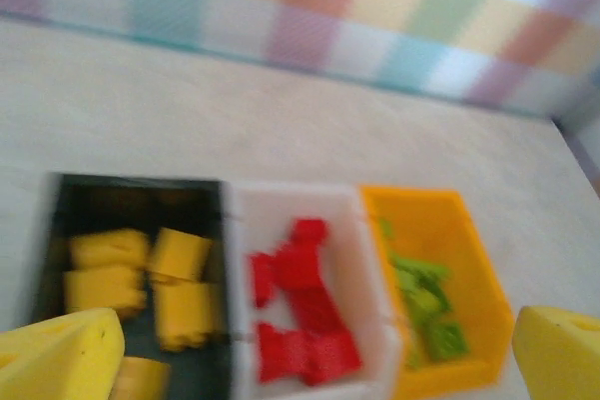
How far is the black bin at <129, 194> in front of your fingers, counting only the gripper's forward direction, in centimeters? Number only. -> 18.8
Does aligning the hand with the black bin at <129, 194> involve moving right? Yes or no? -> No
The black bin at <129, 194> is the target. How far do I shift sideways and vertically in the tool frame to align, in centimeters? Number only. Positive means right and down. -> [-13.7, 6.4]
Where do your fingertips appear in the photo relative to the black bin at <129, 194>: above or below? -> Below
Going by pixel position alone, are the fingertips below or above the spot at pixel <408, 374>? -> Above
